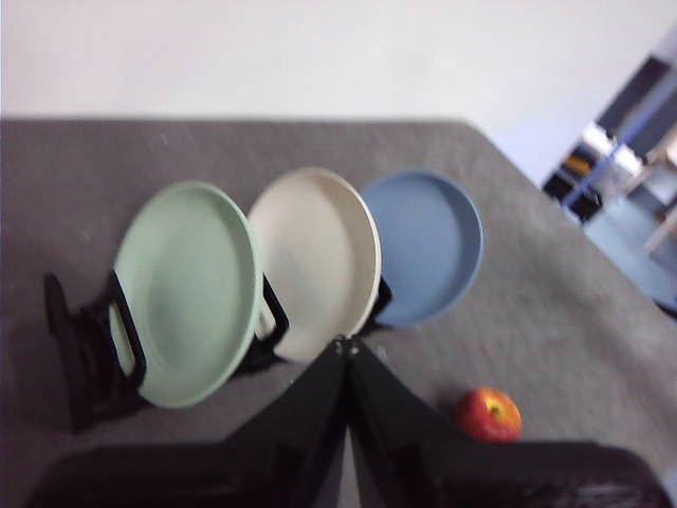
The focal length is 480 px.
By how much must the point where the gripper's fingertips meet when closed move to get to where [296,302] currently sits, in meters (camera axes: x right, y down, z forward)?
(-0.054, 0.025, 0.388)

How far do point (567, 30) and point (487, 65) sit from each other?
208mm

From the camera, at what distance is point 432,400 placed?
572 millimetres

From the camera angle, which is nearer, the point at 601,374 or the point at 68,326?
the point at 68,326

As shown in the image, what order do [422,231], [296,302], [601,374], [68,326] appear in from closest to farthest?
1. [68,326]
2. [296,302]
3. [422,231]
4. [601,374]

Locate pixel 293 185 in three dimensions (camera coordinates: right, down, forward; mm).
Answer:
(-58, -75, 524)

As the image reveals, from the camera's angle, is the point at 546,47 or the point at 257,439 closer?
the point at 257,439

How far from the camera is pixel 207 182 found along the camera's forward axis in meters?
0.682

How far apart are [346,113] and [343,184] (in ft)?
1.625

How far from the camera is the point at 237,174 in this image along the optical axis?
28.23 inches

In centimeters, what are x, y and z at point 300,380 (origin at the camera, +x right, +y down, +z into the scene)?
(-1.0, 2.7, 10.2)

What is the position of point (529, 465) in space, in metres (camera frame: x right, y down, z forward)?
(0.020, 0.024, 0.054)

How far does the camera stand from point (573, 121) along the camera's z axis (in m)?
1.377

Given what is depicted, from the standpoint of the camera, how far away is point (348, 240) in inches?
18.81

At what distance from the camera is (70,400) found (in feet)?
1.340

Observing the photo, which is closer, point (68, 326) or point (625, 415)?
point (68, 326)

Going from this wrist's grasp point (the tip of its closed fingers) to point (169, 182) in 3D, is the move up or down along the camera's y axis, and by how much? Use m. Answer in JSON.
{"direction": "up", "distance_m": 0.125}

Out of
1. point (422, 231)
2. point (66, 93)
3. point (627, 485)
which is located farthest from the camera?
point (66, 93)

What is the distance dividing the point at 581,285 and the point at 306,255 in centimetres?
55.4

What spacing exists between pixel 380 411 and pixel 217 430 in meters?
0.424

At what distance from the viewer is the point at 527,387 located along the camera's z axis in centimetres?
63.9

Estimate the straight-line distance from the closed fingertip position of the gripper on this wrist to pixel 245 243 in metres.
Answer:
0.280

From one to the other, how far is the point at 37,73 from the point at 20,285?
0.288m

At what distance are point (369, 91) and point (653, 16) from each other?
31.07 inches

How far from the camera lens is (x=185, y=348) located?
43.7 cm

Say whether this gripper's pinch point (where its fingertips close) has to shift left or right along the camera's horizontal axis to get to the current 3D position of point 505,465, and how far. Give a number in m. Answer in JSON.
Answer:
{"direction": "right", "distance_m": 0.018}

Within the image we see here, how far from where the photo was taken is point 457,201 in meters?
0.553
